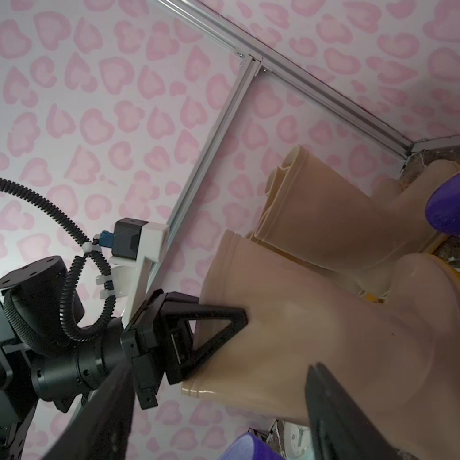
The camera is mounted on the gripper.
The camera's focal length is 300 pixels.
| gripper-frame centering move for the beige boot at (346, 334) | right: 117 millimeters, down: 126 millimeters |
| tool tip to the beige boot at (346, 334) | 216 millimeters |
